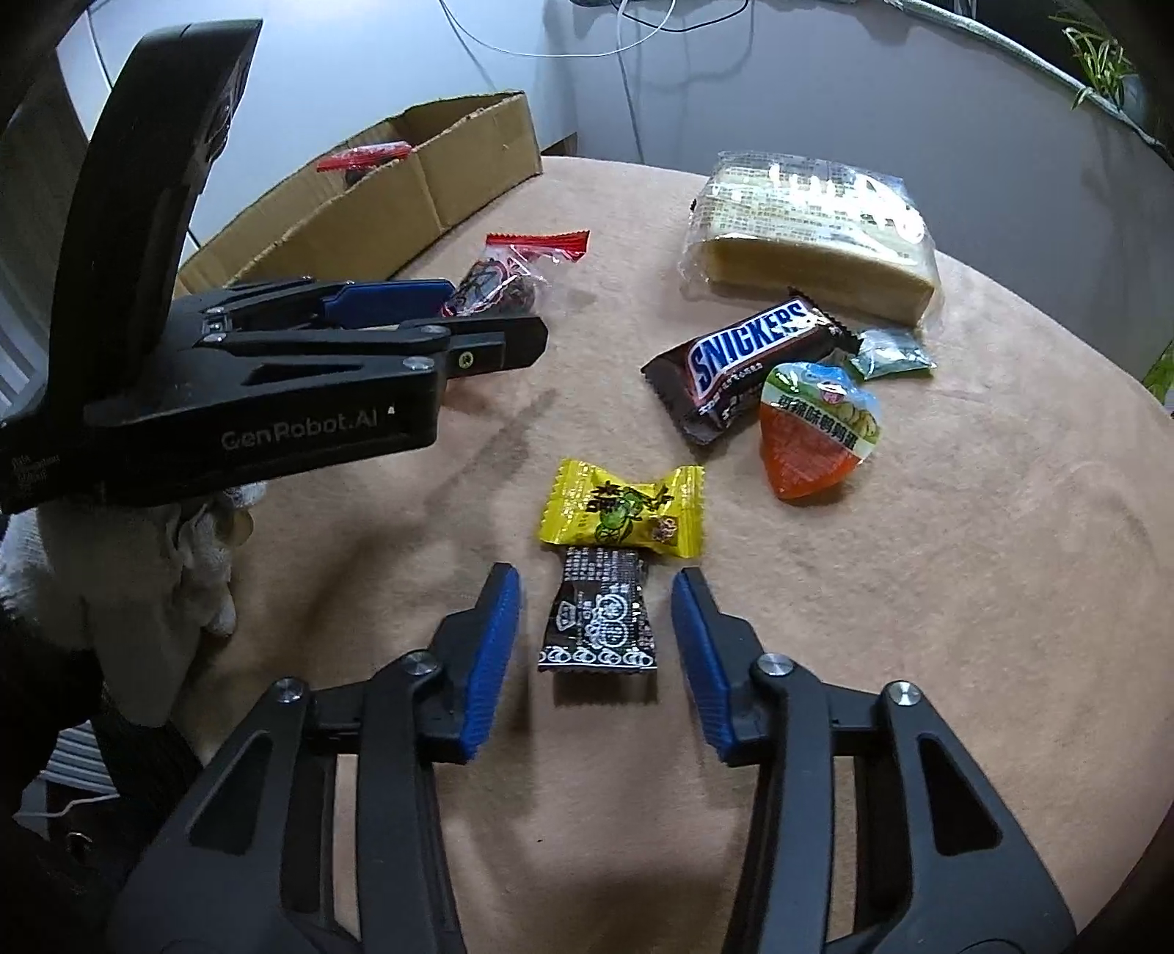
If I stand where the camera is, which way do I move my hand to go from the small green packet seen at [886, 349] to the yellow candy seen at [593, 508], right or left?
Left.
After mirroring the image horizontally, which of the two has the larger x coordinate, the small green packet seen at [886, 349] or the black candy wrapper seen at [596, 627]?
The black candy wrapper.
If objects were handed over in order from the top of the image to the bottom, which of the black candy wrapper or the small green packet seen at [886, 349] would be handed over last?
The black candy wrapper.
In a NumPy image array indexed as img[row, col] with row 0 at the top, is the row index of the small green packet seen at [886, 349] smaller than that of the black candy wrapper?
Yes.
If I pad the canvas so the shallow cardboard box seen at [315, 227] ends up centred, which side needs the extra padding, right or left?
Left.
